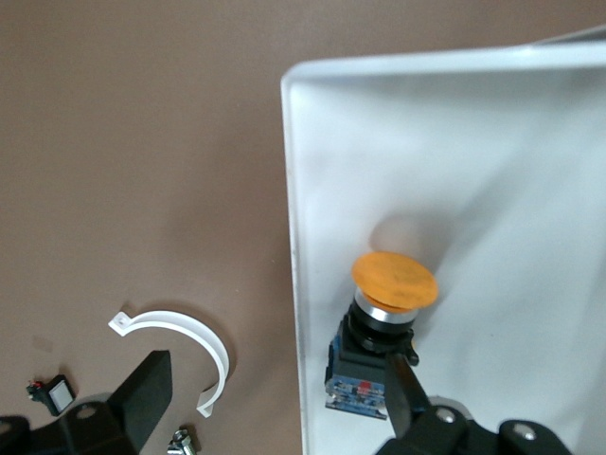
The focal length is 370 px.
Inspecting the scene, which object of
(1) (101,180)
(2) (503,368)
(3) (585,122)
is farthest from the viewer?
(1) (101,180)

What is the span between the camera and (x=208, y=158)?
0.395m

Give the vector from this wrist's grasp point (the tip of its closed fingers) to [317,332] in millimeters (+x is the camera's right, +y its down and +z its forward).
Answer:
(18, 0, 50)

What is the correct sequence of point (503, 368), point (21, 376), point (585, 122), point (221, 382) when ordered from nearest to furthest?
point (585, 122) → point (503, 368) → point (221, 382) → point (21, 376)

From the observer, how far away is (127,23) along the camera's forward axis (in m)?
0.350

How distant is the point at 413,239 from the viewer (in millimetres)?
184

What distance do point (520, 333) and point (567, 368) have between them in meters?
0.038

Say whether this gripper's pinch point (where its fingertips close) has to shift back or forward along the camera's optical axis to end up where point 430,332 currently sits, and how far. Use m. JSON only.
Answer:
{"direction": "forward", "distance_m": 0.043}

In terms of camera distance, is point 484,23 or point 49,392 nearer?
point 484,23

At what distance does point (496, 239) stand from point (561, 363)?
9.1 cm

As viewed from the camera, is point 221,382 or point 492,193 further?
point 221,382

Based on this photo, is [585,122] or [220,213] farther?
[220,213]

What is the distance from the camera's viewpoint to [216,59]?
13.94 inches

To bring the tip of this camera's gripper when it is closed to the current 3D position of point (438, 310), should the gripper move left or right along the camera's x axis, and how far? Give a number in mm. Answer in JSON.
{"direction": "right", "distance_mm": 84}

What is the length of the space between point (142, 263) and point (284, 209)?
0.197 metres

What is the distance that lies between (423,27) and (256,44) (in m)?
0.154

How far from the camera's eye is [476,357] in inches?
8.27

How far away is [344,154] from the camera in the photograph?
169 mm

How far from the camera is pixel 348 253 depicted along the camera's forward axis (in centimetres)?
19.1

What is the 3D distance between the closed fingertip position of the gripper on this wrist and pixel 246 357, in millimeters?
363

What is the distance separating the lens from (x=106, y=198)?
0.426 m

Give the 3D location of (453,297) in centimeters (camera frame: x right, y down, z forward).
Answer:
(7.9, 3.6, 19.5)

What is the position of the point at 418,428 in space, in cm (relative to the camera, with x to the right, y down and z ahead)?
(3.1, 5.5, 10.0)

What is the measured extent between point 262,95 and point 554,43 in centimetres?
25.4

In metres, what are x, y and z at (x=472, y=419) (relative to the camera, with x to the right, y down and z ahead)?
(0.050, 0.057, 0.109)

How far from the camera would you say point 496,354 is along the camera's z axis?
8.17 inches

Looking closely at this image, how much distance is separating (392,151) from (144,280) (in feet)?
1.312
